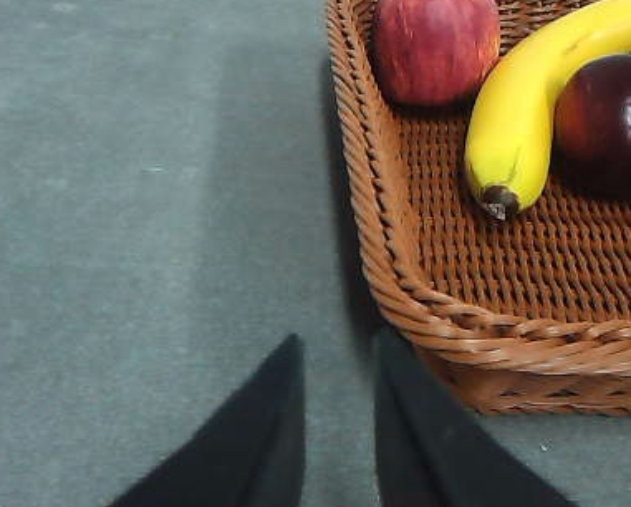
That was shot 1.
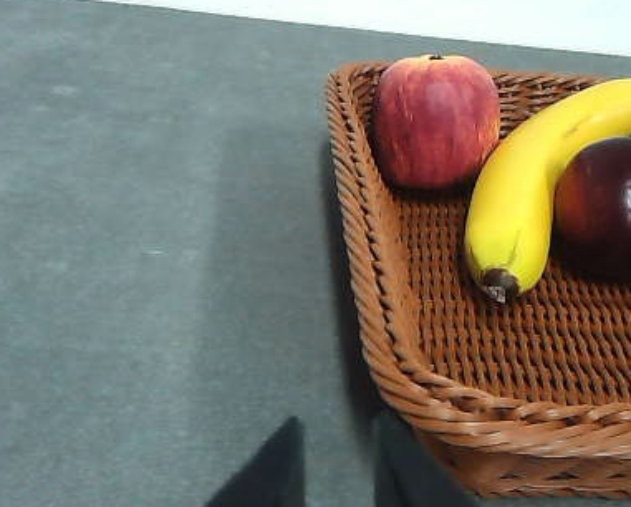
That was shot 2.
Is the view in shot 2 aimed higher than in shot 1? Yes.
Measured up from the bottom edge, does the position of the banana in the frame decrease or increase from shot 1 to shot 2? Decrease.
